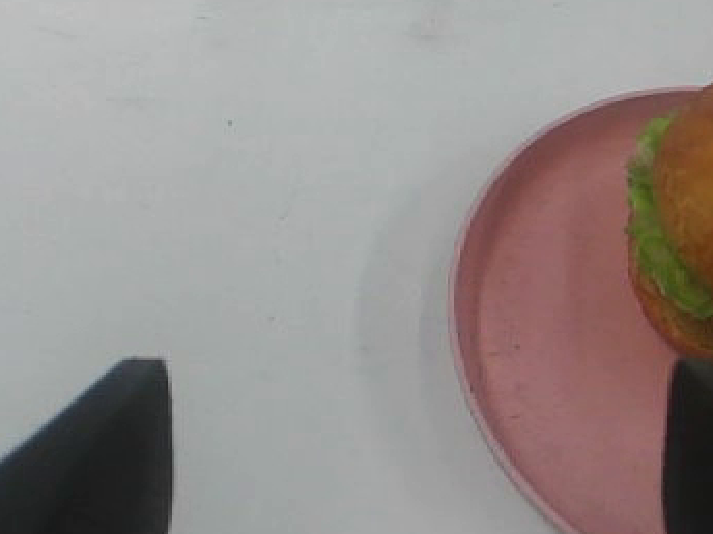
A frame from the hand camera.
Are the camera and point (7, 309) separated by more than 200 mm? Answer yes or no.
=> yes
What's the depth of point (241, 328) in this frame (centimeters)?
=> approx. 40.4 cm
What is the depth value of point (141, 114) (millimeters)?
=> approx. 472 mm
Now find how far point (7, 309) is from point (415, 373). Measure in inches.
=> approx. 6.4 in
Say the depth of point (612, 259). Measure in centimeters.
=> approx. 39.7 cm
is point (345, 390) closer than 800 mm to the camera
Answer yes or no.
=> yes
